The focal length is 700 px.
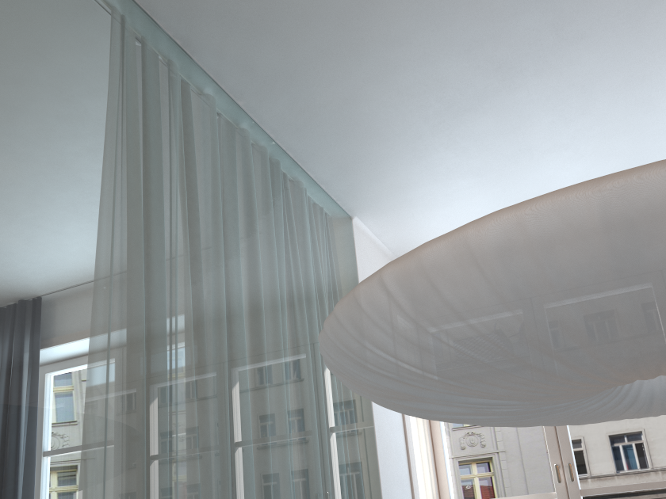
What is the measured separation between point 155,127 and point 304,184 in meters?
1.10

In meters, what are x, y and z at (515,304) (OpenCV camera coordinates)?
(0.28, 0.09, 1.09)

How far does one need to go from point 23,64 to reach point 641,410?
5.50ft

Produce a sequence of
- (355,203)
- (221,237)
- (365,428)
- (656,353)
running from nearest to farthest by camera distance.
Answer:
(656,353)
(221,237)
(365,428)
(355,203)

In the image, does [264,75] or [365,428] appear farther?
[365,428]

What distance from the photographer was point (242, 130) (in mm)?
2646

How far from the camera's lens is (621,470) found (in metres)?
53.8

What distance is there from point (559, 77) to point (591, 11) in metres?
0.34

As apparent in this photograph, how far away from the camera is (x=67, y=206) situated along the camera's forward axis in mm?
1639

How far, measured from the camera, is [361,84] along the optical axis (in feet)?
8.65

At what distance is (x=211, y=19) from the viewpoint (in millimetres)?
2265

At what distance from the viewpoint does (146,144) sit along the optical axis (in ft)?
6.62

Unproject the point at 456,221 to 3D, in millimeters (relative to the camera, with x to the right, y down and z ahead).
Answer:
(654, -146, 3779)

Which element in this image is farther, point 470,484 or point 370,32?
point 470,484

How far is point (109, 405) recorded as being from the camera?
5.20 ft

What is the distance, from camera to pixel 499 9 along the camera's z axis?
235 centimetres

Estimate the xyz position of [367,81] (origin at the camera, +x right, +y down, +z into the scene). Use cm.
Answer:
(12, -61, 262)

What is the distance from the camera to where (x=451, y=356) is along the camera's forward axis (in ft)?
4.13

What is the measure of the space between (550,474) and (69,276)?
6004 cm

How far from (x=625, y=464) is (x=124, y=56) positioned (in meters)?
59.4

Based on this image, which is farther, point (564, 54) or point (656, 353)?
point (564, 54)

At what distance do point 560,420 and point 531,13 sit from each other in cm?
136

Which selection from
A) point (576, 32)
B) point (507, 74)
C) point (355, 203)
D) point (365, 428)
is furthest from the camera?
point (355, 203)
